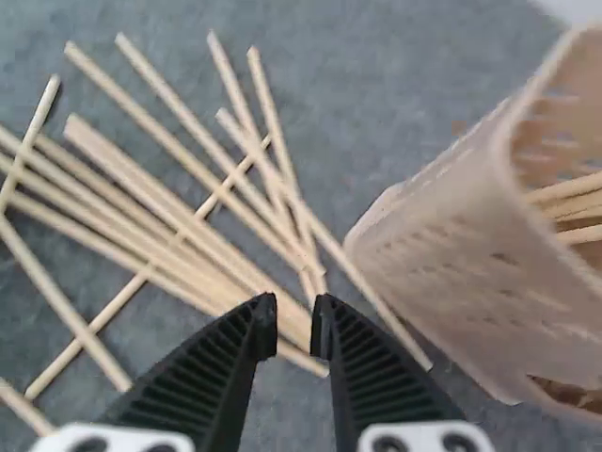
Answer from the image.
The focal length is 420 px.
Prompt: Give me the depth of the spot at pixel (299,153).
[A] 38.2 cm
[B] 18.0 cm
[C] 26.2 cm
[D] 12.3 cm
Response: C

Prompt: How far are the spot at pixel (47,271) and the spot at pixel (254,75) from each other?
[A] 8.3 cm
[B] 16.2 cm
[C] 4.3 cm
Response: B

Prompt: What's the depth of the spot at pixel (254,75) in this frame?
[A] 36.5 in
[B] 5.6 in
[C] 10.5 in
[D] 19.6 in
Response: C

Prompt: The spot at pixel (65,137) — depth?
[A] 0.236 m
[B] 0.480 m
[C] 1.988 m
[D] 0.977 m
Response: A

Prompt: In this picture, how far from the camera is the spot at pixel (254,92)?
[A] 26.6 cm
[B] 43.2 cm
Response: A

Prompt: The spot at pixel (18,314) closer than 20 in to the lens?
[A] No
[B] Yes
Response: B

